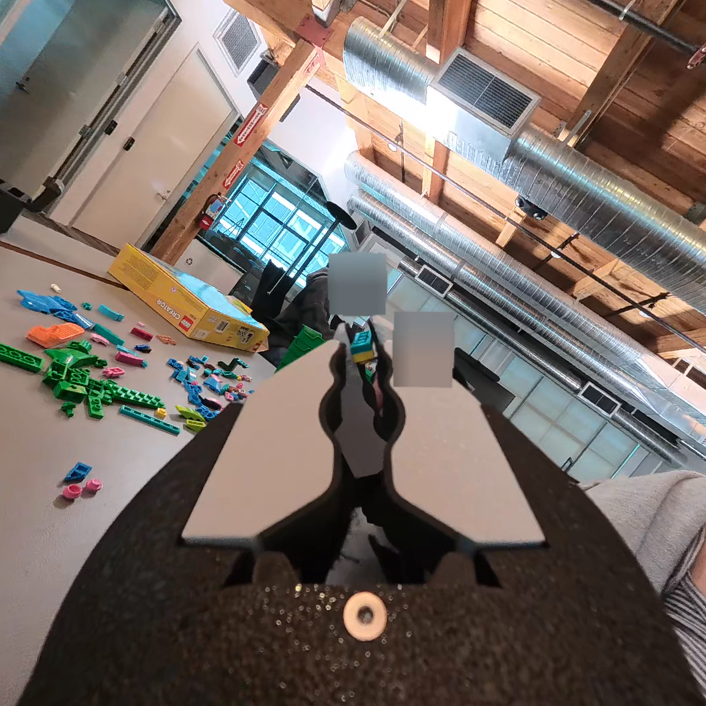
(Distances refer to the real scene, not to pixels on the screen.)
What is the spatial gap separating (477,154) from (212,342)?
9.241 ft

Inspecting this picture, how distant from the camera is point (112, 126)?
3.752 m

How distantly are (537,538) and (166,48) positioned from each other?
514.1 centimetres

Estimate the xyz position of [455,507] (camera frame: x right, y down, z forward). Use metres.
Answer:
(0.020, 0.030, 0.067)

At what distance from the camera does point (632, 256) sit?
8.541ft

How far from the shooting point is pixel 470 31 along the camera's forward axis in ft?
9.785

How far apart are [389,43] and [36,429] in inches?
133.85

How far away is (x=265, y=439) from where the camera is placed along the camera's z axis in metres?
0.083

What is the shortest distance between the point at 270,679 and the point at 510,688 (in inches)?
1.16

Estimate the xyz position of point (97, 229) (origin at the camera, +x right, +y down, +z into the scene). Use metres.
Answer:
(-2.981, -1.407, 4.304)

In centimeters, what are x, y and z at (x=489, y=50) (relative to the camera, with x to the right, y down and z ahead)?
(111.8, -243.4, 299.6)

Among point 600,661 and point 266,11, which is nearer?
point 600,661

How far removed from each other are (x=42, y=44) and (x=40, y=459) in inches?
205.99

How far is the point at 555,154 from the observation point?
245.9 cm

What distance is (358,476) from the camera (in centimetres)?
19.5

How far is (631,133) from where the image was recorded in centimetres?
274.8

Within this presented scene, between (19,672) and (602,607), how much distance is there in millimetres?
174

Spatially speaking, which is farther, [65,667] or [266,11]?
[266,11]

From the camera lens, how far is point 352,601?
0.162ft

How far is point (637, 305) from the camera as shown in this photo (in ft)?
12.885
